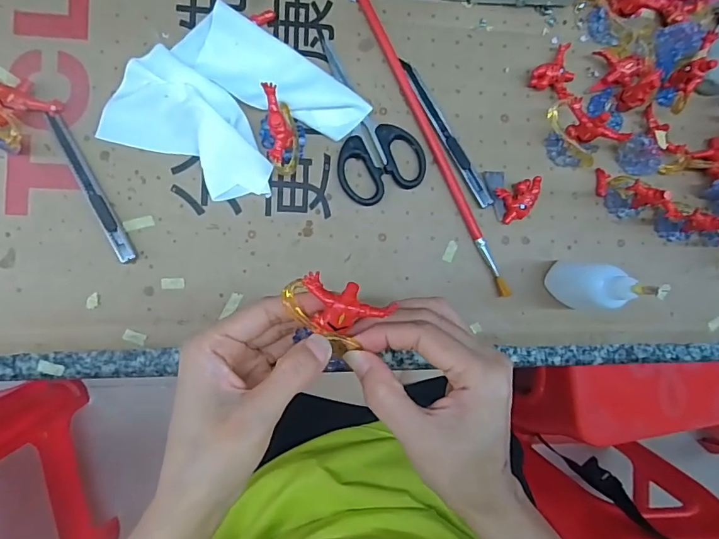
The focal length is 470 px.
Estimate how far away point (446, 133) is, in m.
0.367
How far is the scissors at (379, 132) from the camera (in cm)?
36.0
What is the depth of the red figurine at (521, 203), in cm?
37.3
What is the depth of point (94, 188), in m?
0.327
